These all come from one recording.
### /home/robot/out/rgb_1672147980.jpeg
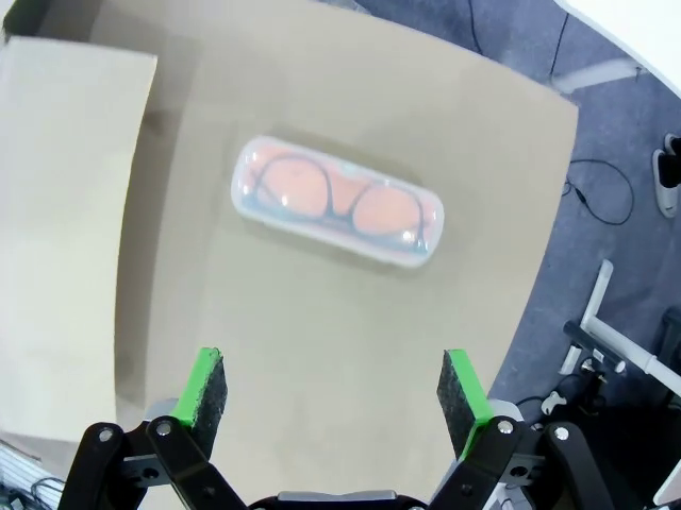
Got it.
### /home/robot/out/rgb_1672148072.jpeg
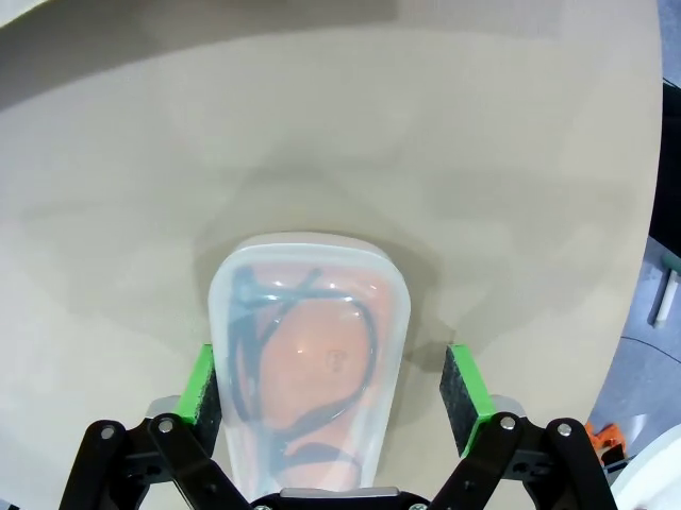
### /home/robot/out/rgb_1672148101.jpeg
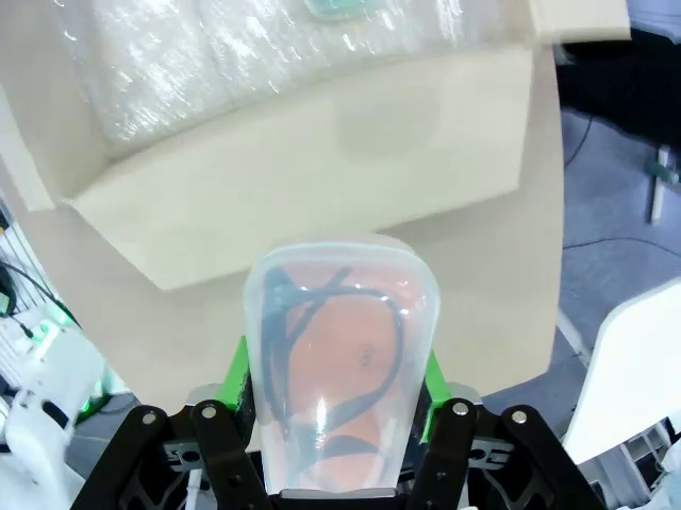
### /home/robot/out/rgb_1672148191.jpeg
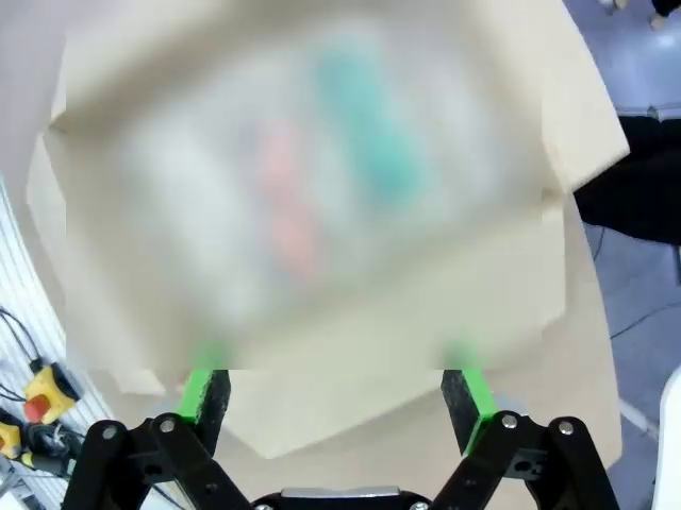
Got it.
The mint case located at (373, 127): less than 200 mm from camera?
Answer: nope
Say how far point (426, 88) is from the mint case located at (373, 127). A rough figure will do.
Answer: 68 mm
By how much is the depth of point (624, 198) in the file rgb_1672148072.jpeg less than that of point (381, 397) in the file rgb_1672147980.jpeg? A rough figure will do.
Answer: 229 mm
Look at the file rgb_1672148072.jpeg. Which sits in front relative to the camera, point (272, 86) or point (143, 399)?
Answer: point (272, 86)
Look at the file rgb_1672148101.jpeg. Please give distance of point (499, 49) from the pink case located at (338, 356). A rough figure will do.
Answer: 218 mm
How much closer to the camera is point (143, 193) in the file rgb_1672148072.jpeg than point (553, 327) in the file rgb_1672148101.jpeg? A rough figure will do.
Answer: 357 mm
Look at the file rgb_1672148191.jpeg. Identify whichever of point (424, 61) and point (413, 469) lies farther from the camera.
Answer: point (413, 469)
